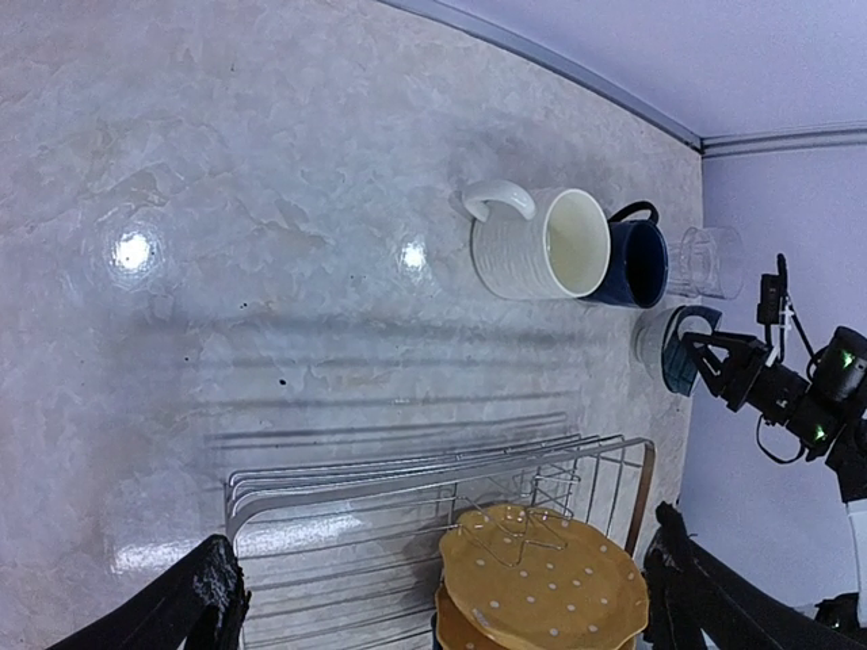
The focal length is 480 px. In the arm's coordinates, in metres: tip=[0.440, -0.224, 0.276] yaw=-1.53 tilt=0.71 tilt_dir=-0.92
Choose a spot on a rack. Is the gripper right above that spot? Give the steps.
Rack: pixel (339, 481)
Going straight down, the gripper lands at: (219, 379)
Error right in the picture ≈ 0.089 m
Error up in the picture ≈ -0.095 m
Picture right, in the arm's axes = (cos(yaw), sin(yaw)) = (cos(-1.53), sin(-1.53)) = (0.041, -0.999)
Picture up, in the arm's axes = (-sin(yaw), cos(yaw)) = (0.999, 0.041)
Move = error right × picture right + error up × picture up = 0.089 × (0.041, -0.999) + (-0.095) × (0.999, 0.041) = (-0.091, -0.093) m
Target = tip + move = (0.440, -0.224) + (-0.091, -0.093) = (0.349, -0.317) m
Distance to move = √((-0.091)² + (-0.093)²) = 0.130 m
Lined up (within 0.02 m)? 0.130 ≥ 0.02, so no
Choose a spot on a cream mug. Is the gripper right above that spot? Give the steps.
Cream mug: pixel (535, 244)
Going straight down, the gripper lands at: (219, 379)
Error right in the picture ≈ 0.224 m
Error up in the picture ≈ 0.092 m
Picture right, in the arm's axes = (cos(yaw), sin(yaw)) = (cos(-1.53), sin(-1.53)) = (0.041, -0.999)
Picture up, in the arm's axes = (-sin(yaw), cos(yaw)) = (0.999, 0.041)
Move = error right × picture right + error up × picture up = 0.224 × (0.041, -0.999) + 0.092 × (0.999, 0.041) = (0.101, -0.220) m
Target = tip + move = (0.440, -0.224) + (0.101, -0.220) = (0.541, -0.444) m
Distance to move = √(0.101² + (-0.220)²) = 0.242 m
Lined up (within 0.02 m)? 0.242 ≥ 0.02, so no
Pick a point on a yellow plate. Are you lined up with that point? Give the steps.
Yellow plate: pixel (542, 582)
Going straight down, the gripper lands at: (219, 379)
Error right in the picture ≈ 0.220 m
Error up in the picture ≈ -0.193 m
Picture right, in the arm's axes = (cos(yaw), sin(yaw)) = (cos(-1.53), sin(-1.53)) = (0.041, -0.999)
Picture up, in the arm's axes = (-sin(yaw), cos(yaw)) = (0.999, 0.041)
Move = error right × picture right + error up × picture up = 0.220 × (0.041, -0.999) + (-0.193) × (0.999, 0.041) = (-0.184, -0.228) m
Target = tip + move = (0.440, -0.224) + (-0.184, -0.228) = (0.256, -0.452) m
Distance to move = √((-0.184)² + (-0.228)²) = 0.293 m
Lined up (within 0.02 m)? 0.293 ≥ 0.02, so no
